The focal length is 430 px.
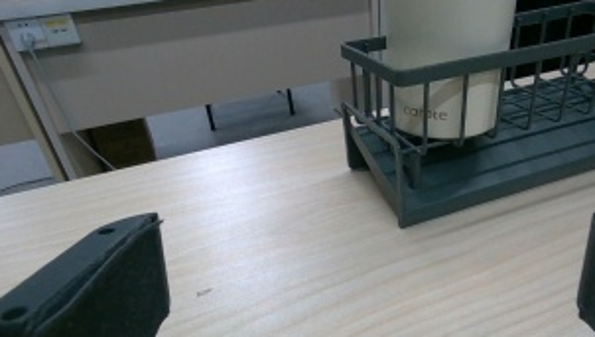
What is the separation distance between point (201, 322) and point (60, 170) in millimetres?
1475

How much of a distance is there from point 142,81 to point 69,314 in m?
1.497

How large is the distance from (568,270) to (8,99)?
156.0 centimetres

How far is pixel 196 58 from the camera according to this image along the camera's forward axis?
4.814 ft

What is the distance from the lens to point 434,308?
214 mm

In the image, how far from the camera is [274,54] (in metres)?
1.532

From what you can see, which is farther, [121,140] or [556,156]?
[121,140]

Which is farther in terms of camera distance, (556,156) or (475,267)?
(556,156)

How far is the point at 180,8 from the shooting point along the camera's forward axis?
139.0cm

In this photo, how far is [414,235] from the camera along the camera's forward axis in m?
0.270

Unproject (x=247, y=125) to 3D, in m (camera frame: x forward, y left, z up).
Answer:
(2.221, 0.246, 0.216)

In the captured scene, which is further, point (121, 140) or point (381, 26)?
point (121, 140)

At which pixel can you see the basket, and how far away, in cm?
[552,144], 31.1 cm

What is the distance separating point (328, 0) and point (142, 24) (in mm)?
605

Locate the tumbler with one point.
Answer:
[450,48]

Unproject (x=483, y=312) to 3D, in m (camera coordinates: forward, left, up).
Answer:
(0.207, -0.095, -0.074)

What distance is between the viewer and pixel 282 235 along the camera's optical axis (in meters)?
0.291

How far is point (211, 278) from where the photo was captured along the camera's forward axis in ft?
0.860

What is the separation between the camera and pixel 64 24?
1.323 meters
